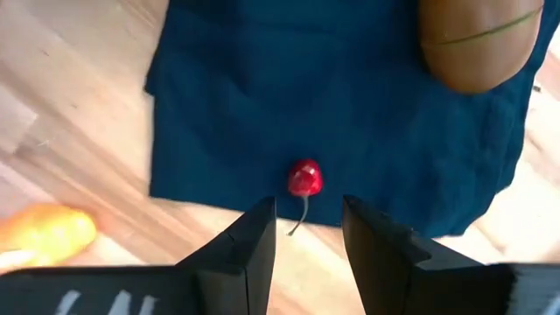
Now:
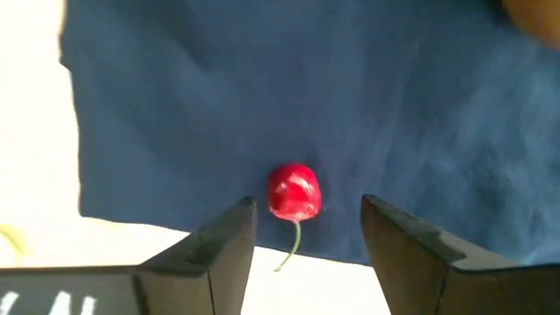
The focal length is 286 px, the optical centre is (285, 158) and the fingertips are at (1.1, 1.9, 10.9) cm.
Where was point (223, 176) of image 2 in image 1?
[255, 167]
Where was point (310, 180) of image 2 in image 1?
[315, 169]
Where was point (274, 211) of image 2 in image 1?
[291, 189]
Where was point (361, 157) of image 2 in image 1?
[347, 156]
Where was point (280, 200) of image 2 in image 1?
[295, 183]
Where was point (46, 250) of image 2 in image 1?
[119, 223]
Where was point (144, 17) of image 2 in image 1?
[212, 61]
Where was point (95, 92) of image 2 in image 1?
[172, 109]
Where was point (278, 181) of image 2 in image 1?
[294, 170]
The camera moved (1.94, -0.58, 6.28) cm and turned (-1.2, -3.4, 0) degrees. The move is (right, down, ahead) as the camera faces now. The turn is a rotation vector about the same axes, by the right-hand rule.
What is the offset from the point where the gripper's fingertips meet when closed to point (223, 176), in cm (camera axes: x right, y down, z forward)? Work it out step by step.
Match in image 1: (255, 167)
Lens distortion: small
Without the rotation = (255, 167) rotated by (1.2, 3.4, 0) degrees = (272, 161)
Disparity in x = 272 − 223 = 49 px
Pixels from centre = 272 − 285 = -13 px
Depth = (focal length × move right − pixels from centre × move ahead) ÷ disparity = (286 × 1.94 − (-13) × 6.28) ÷ 49 = (554.84 − (-81.64)) ÷ 49 = 636.48 ÷ 49 = 13.0 cm
Right of the camera = (x − centre x) × depth ÷ focal length = (223 − 285) × 13.0 ÷ 286 = -2.8 cm
Down from the camera = (y − centre y) × depth ÷ focal length = (176 − 158) × 13.0 ÷ 286 = 0.8 cm
From the fingertips = (right, down, depth) − fingertips = (-2.8, 0.8, 13.0) − (1.1, 1.9, 10.9) = (-3.9, -1.1, 2.1) cm
Is that point where the fingertips would close? no
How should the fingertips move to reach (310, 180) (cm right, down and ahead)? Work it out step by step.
Match in image 1: (315, 169)
Lens distortion: small, but the shift is too small to rely on once the turn is undone
Estimated depth ≈ 11.7 cm
Right of the camera = (x − centre x) × depth ÷ focal length = (310 − 285) × 11.7 ÷ 286 = 1.0 cm
Down from the camera = (y − centre y) × depth ÷ focal length = (180 − 158) × 11.7 ÷ 286 = 0.9 cm
From the fingertips = (right, down, depth) − fingertips = (1.0, 0.9, 11.7) − (1.1, 1.9, 10.9) = (-0.1, -1.0, 0.8) cm
Is that point where the fingertips would close? maybe
